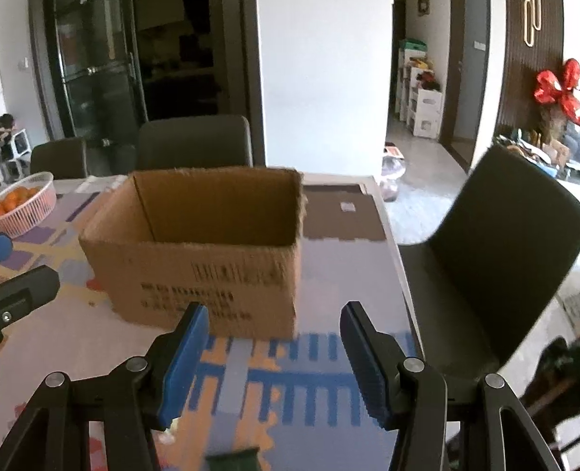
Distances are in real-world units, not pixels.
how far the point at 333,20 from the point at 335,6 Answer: approximately 6.9 cm
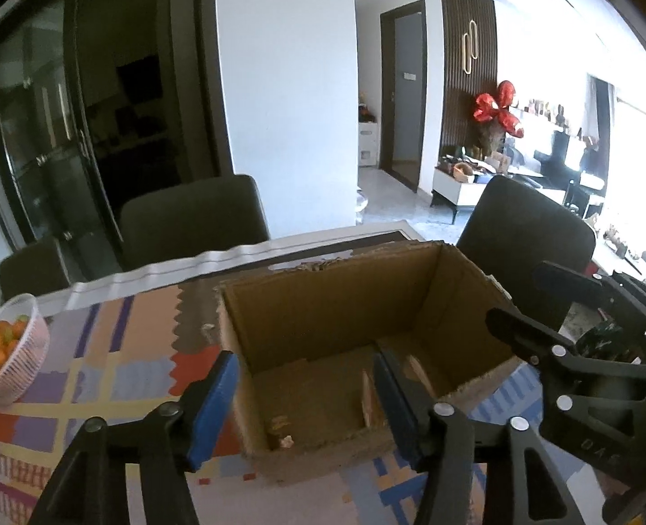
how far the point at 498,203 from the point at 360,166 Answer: approximately 299.2 cm
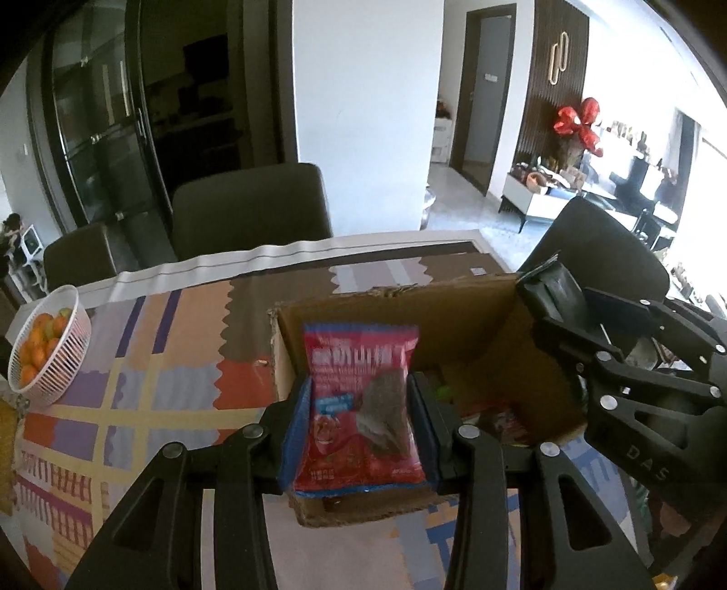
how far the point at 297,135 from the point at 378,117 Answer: approximately 34.1 cm
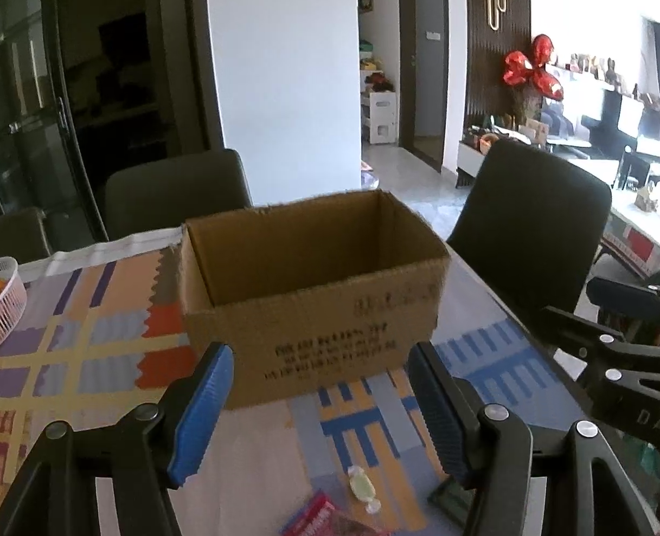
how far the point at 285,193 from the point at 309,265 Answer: approximately 111.9 cm
